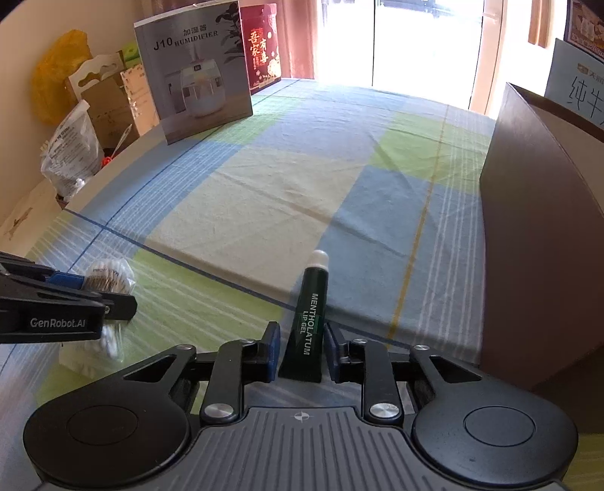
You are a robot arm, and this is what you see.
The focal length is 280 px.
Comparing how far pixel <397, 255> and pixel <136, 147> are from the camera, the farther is pixel <136, 147>.
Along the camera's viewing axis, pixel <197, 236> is nine inches out.
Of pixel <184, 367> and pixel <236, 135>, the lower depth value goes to pixel <184, 367>.
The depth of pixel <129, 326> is seven inches.
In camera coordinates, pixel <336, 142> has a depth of twelve inches.
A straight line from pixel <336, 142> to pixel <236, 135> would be five inches long.
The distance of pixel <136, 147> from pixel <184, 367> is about sixteen inches.
